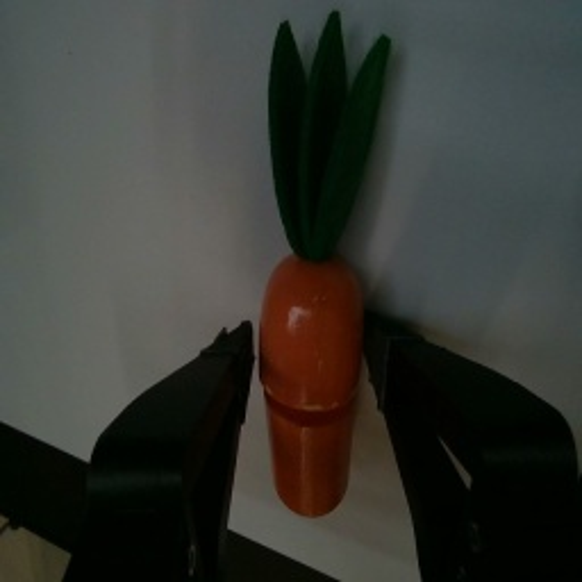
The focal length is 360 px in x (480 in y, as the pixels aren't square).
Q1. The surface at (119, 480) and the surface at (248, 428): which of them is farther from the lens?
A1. the surface at (248, 428)

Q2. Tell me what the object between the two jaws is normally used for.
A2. It looks like a toy that is normally used for pretend cooking and play.

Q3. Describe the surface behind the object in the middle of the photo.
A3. It is a plain, pale grey or white surface in dim light.

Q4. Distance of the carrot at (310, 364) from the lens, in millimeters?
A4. 121 mm

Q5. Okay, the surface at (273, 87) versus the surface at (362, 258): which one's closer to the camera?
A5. the surface at (273, 87)

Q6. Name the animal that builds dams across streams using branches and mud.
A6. Beavers build dams across streams using branches and mud.

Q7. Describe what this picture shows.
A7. A shiny orange toy carrot with three green leaves lies between two black gripper fingers on a pale surface.

